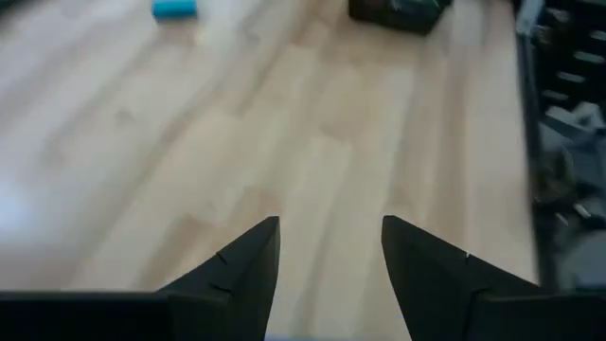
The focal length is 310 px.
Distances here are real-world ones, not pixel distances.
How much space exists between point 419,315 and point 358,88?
0.342m

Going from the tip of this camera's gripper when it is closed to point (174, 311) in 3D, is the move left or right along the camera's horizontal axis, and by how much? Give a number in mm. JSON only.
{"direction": "left", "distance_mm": 26}

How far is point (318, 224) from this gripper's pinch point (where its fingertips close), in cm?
17.3

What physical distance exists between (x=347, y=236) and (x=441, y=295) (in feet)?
0.682

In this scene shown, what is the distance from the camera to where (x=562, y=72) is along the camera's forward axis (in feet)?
1.905

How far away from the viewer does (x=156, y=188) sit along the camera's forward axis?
0.291 meters

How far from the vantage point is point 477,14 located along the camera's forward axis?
0.506 m

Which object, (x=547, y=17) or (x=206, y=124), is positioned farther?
(x=547, y=17)

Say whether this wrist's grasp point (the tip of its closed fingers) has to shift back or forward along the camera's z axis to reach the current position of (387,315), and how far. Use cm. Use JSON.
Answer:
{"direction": "forward", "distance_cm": 13.0}

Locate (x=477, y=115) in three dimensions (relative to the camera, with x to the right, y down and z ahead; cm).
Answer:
(21.0, -7.1, 37.2)

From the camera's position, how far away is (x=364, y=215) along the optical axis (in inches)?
11.30

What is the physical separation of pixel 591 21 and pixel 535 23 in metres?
0.124

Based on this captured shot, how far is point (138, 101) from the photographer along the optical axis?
13.95 inches

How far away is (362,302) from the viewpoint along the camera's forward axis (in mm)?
244

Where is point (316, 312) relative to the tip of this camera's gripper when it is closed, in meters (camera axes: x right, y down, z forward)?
(-0.002, 0.089, 0.129)

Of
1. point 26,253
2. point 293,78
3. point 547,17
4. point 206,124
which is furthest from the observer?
point 547,17

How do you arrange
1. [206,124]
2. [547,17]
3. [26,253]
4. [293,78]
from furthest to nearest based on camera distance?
[547,17]
[293,78]
[206,124]
[26,253]

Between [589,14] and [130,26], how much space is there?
2.389ft

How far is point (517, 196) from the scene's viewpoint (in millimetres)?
307

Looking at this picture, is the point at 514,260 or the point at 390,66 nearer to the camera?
the point at 514,260

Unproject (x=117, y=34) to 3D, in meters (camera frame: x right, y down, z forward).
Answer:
(-0.263, -0.194, 0.425)

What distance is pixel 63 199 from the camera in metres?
0.281

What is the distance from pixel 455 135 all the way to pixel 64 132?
430 millimetres

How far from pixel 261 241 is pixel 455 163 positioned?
0.991 ft

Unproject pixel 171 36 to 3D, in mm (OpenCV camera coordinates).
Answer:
(-188, -193, 429)

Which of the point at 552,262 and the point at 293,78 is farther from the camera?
the point at 293,78

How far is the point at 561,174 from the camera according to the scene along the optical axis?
0.904 ft
